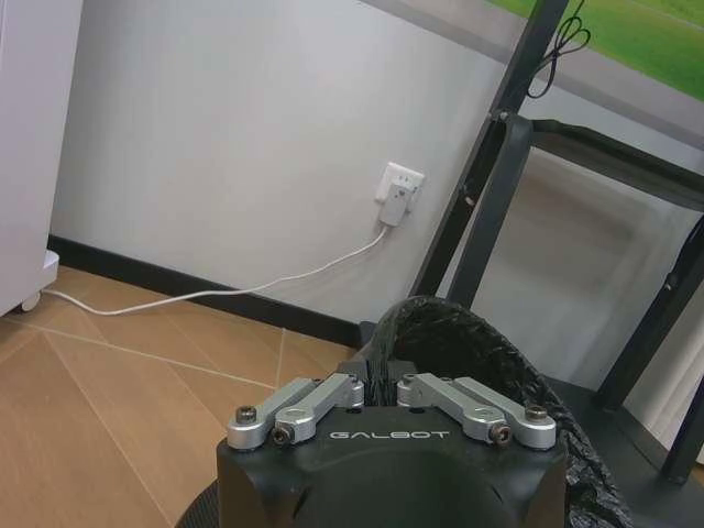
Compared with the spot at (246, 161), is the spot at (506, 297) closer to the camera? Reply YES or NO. NO
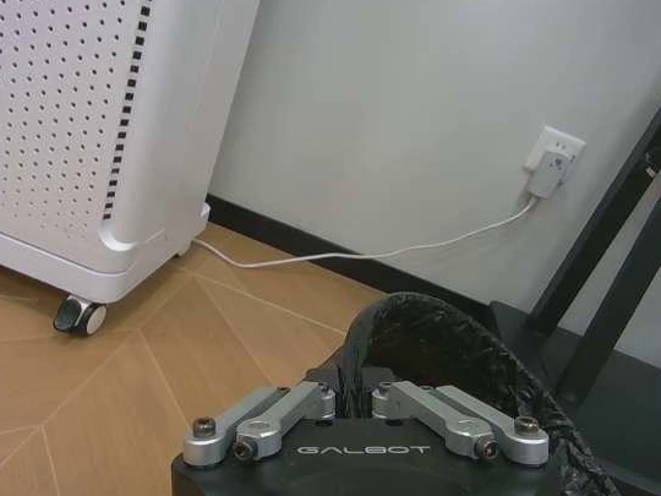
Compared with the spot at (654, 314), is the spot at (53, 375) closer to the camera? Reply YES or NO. YES
